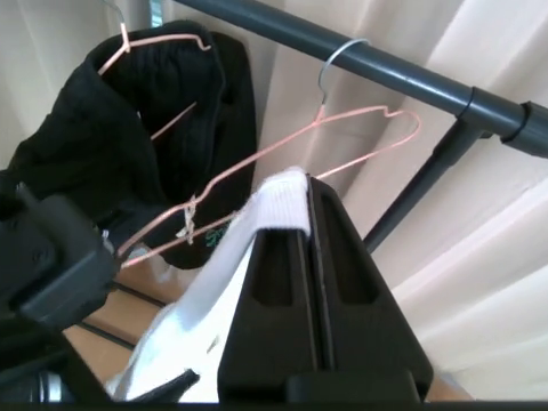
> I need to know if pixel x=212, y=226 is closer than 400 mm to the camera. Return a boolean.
false
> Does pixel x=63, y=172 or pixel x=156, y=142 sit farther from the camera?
pixel x=156, y=142
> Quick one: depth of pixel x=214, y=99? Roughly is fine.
approximately 485 mm
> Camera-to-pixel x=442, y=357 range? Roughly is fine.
approximately 1185 mm
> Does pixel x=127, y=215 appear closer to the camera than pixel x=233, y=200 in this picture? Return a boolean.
true
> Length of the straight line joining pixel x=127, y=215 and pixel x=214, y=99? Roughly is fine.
approximately 185 mm
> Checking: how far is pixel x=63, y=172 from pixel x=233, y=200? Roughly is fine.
approximately 423 mm
